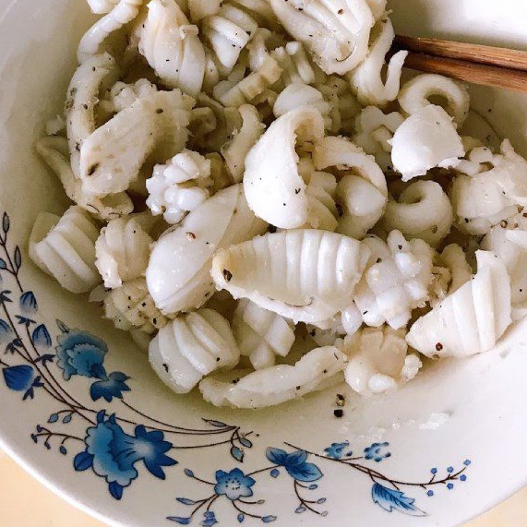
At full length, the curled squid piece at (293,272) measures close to four centimetres.
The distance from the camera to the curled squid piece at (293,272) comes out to thirty-three centimetres.
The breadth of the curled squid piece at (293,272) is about three centimetres.
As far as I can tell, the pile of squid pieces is thirty-three centimetres from the camera.
